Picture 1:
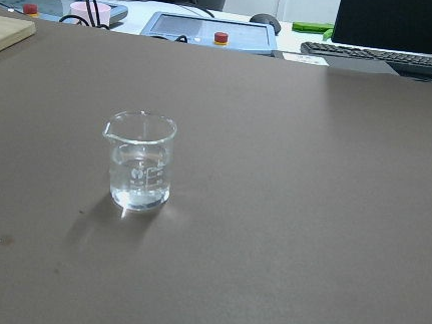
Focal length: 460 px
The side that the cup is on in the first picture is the left.
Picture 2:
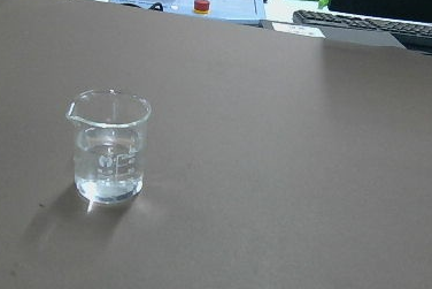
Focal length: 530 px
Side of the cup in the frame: left.
